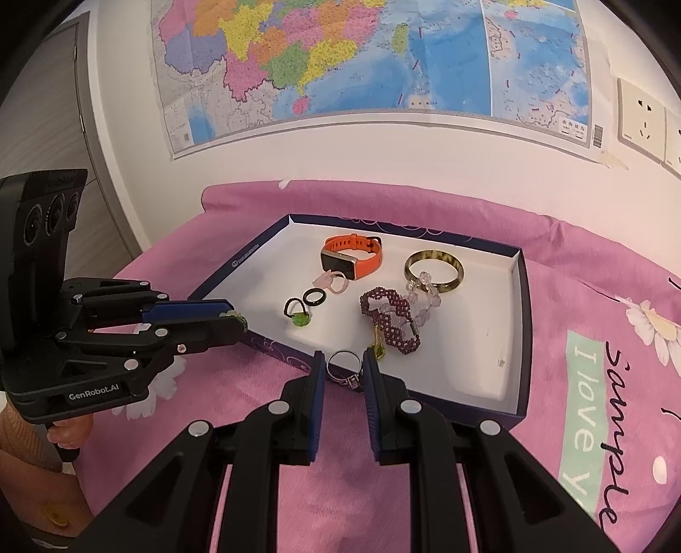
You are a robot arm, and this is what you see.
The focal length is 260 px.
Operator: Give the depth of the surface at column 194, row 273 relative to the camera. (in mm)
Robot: around 326 millimetres
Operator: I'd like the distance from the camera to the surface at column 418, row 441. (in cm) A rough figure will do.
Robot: around 6 centimetres
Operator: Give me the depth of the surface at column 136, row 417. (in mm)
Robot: around 164 millimetres
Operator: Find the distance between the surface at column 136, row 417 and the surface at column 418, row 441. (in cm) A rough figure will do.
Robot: around 24 centimetres
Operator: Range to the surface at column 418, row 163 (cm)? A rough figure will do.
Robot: around 31 centimetres
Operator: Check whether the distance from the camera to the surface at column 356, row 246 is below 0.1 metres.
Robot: nope
